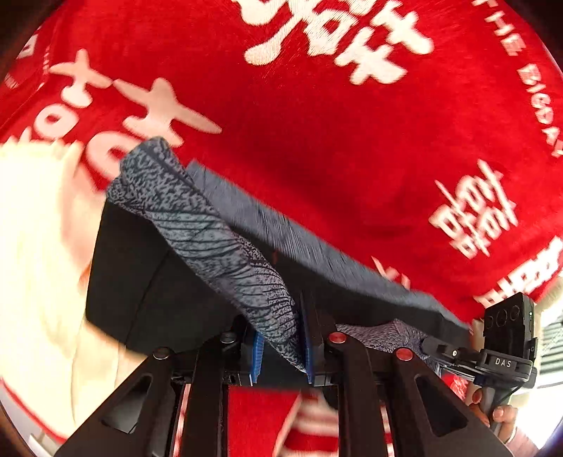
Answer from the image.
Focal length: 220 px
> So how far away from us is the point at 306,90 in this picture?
18.3 cm.
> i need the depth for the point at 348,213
29.8 cm.
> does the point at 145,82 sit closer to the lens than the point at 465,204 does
Yes.
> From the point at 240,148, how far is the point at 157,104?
13.8 cm.
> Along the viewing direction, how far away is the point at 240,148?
25.7 cm.
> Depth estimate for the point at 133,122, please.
20.7 cm.
